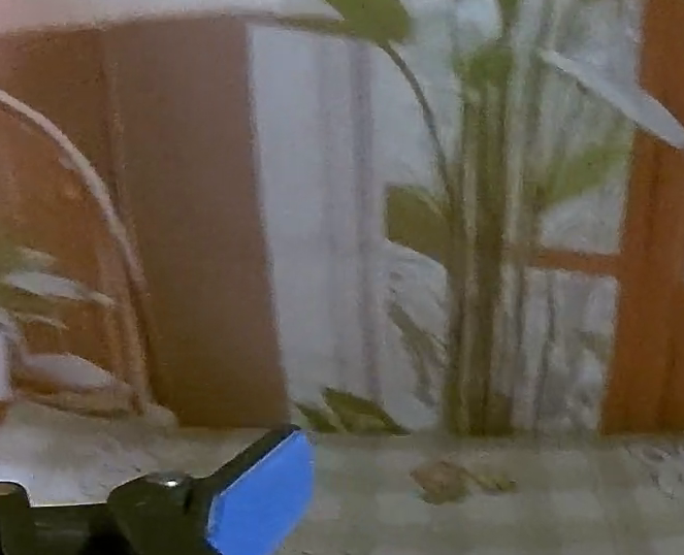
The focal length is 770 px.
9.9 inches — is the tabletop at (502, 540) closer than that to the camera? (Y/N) N
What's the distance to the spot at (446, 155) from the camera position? 562 millimetres
